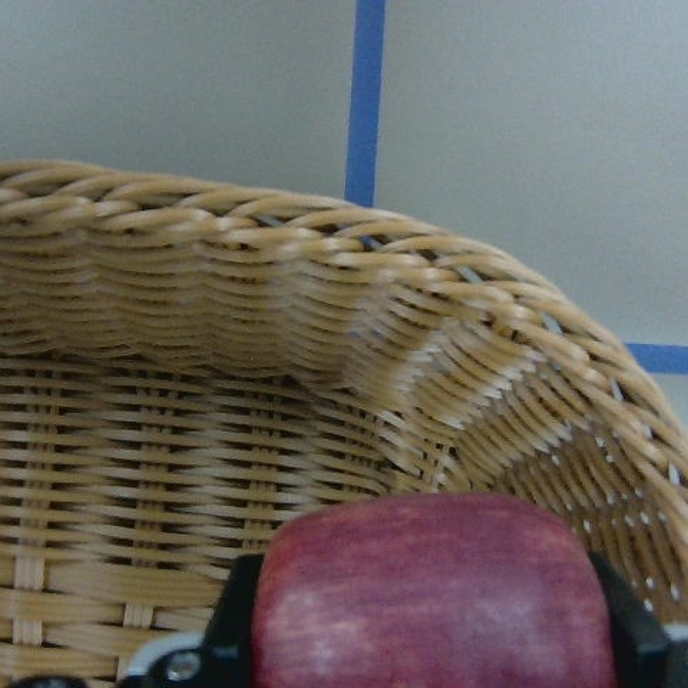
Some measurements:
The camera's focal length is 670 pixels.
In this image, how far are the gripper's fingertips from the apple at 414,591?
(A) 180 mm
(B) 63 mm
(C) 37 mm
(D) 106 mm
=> (C)
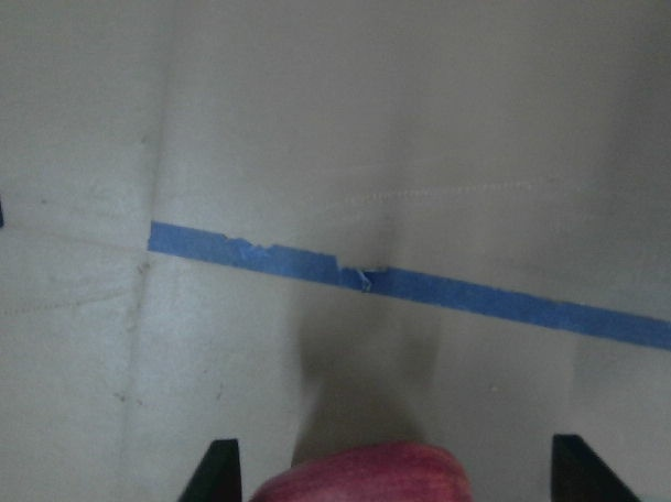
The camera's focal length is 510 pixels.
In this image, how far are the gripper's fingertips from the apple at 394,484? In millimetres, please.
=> 21 mm.
